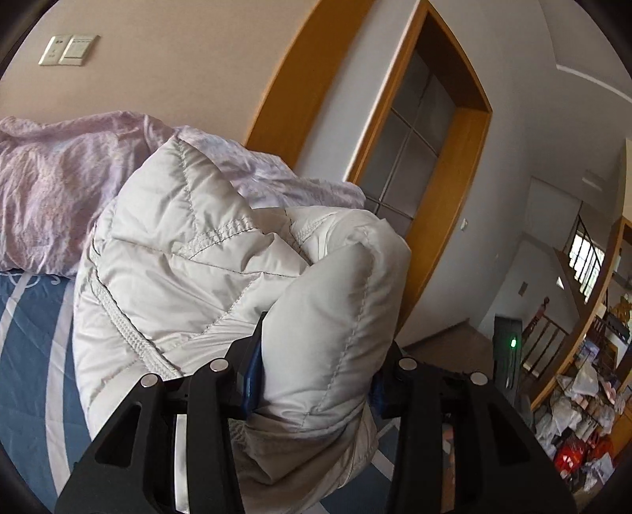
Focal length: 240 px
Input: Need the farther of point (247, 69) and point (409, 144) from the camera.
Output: Looks like point (409, 144).
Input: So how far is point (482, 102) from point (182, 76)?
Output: 165.9 cm
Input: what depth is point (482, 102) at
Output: 105.7 cm from the camera.
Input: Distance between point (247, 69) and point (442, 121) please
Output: I'd say 142.4 cm.
